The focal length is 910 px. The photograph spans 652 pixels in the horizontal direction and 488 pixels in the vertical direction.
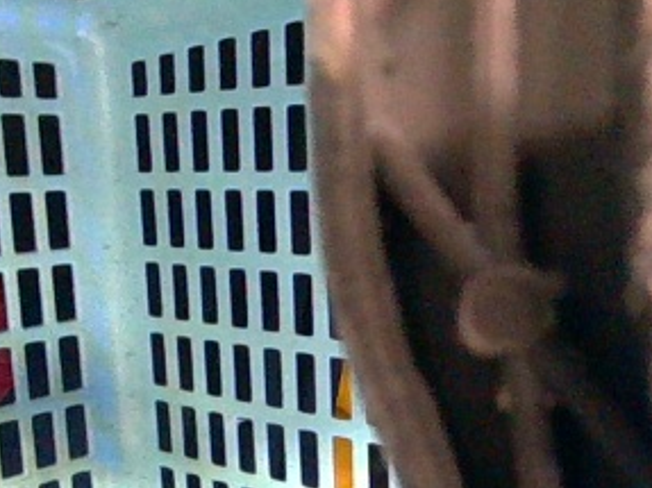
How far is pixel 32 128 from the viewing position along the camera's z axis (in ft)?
1.094

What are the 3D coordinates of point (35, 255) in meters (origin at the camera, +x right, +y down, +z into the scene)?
(-0.103, 0.005, 0.336)

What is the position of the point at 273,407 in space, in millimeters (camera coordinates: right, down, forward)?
(-18, 56, 309)

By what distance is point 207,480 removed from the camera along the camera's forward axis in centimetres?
34.3

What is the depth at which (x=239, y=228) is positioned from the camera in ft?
1.046

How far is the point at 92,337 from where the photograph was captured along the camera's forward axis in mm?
349

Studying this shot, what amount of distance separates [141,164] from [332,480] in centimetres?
14.0

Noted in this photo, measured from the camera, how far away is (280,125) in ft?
0.954

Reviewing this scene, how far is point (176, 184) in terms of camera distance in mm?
334

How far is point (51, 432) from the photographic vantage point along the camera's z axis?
34.8 cm

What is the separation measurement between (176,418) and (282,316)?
82 mm

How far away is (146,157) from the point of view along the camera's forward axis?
34.9cm

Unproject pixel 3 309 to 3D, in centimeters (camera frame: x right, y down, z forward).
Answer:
(-11.4, 2.4, 33.1)

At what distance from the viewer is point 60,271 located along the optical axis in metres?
0.342
